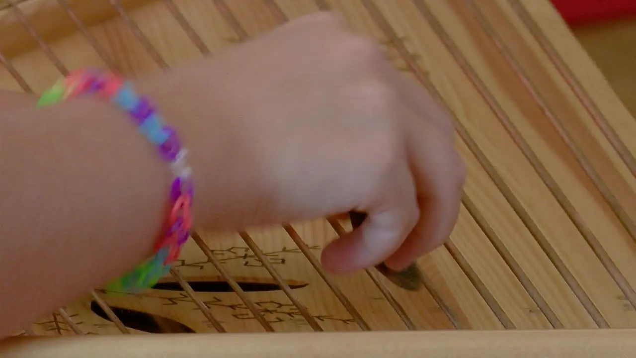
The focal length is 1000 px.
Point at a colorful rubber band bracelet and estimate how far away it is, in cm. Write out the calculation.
Position in the image: (165, 151)
Edges: (100, 70), (173, 260)
Span in pixels = sqrt((173 - 100)^2 + (260 - 70)^2) = 204 px
Actual span: about 5.5 cm
Distance = focal length * actual span / span in pixels = 1000 * 5.5 / 204 = 27.0 cm
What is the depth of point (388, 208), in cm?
29.1
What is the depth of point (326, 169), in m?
0.286
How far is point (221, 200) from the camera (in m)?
0.281
